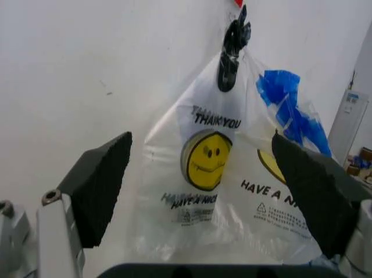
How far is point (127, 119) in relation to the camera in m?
0.43

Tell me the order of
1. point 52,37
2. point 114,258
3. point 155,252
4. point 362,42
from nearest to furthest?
point 52,37 → point 155,252 → point 114,258 → point 362,42

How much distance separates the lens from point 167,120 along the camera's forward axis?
1.372ft

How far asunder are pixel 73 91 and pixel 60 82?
0.03 m

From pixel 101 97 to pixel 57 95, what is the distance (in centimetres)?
8.1

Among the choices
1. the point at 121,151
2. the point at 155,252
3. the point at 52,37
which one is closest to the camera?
the point at 121,151

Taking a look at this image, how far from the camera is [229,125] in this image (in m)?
0.48

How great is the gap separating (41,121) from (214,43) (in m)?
0.40

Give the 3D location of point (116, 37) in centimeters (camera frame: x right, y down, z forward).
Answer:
(-13.7, -16.0, 38.4)

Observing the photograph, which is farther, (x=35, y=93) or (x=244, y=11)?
(x=244, y=11)

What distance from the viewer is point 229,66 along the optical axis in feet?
1.48

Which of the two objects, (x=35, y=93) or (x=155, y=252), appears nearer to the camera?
(x=35, y=93)

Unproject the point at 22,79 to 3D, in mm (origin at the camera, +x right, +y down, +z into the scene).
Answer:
(-303, -87, 351)

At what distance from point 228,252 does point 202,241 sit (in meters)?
0.17

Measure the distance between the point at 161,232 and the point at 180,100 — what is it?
233mm

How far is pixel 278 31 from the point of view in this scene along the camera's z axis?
1.639ft

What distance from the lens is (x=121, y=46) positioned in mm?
390

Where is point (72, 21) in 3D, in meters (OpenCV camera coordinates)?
(-0.210, -0.171, 0.354)

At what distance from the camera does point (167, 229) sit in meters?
0.44

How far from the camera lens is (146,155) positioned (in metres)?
0.41

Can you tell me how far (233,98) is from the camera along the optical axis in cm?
47.8

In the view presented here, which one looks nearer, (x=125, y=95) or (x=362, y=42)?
(x=125, y=95)

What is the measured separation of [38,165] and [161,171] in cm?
25.8
